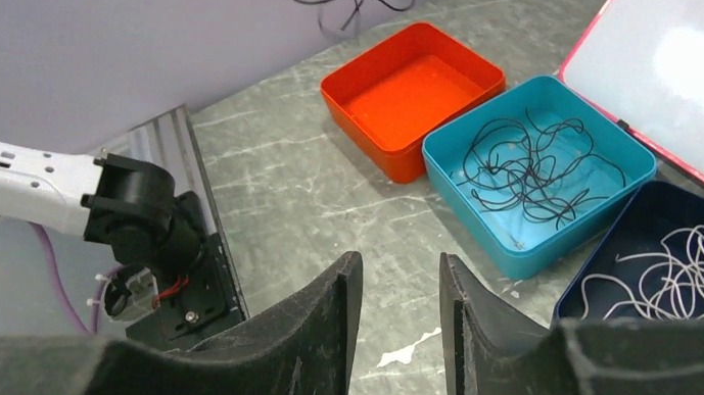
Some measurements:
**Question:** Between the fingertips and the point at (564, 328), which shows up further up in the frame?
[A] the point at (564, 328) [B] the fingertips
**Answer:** B

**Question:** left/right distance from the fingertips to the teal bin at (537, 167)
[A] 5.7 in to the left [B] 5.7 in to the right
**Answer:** B

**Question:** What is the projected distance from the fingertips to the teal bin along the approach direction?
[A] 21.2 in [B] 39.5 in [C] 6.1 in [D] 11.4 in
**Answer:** D

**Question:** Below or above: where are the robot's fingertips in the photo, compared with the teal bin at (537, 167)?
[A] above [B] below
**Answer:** B

